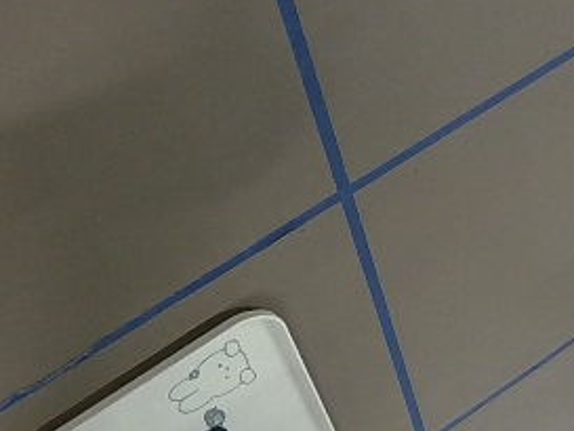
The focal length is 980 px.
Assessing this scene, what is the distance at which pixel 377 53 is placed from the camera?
1.997 ft

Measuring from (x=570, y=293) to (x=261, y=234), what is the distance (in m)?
0.402

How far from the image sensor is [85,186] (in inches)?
22.05

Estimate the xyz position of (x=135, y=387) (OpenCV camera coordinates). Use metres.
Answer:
(-0.106, 0.121, 0.690)

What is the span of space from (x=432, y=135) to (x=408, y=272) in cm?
13.7

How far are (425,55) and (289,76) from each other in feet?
0.341

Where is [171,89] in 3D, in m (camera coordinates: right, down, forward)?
(-0.065, -0.071, 0.547)

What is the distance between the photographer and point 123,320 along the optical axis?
0.647 meters

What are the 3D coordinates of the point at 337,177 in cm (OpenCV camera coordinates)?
(3.4, -2.6, 66.3)

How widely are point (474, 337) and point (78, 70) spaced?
1.677 feet

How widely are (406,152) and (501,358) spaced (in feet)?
1.126

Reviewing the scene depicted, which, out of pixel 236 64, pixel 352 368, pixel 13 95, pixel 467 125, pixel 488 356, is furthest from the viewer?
pixel 488 356

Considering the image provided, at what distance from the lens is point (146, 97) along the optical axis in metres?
0.541

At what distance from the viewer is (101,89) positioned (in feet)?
1.720

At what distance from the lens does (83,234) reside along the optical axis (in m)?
0.582

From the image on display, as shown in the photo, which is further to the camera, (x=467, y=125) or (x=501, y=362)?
(x=501, y=362)

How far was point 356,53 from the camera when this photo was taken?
601 millimetres

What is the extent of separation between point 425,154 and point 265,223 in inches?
5.11

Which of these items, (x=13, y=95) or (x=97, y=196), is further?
(x=97, y=196)

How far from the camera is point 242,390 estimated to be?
2.495ft

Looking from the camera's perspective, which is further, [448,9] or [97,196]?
[448,9]

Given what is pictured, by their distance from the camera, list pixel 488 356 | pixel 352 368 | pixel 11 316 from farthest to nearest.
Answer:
1. pixel 488 356
2. pixel 352 368
3. pixel 11 316

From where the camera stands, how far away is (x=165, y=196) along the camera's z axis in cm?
59.5
